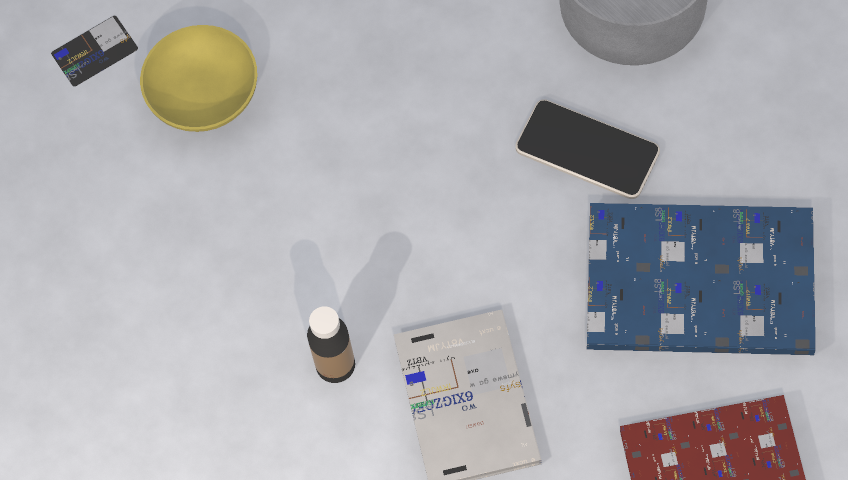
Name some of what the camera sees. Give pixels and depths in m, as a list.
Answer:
- card (94, 51): 2.641 m
- phone (587, 149): 2.547 m

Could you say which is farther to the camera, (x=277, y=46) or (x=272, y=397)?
(x=277, y=46)

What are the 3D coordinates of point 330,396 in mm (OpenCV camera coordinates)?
(-98, 165, 2457)

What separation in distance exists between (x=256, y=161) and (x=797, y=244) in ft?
1.957

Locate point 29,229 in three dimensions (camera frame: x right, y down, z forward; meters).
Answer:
(-0.432, -0.012, 2.556)

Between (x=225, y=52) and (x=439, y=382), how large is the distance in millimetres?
466

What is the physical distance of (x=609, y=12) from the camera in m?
2.619

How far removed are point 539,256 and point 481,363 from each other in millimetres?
143

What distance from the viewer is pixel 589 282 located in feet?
8.118

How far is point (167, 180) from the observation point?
257.1cm

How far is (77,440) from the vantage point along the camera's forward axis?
2.454m

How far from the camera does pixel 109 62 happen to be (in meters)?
2.634

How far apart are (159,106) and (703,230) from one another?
0.616 meters

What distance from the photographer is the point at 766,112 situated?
256.2 cm

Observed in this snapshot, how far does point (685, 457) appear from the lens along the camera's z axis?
2.391 meters

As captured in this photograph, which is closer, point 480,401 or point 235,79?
point 480,401

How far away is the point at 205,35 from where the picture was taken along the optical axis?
8.576ft

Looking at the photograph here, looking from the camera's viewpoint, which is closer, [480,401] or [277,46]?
[480,401]
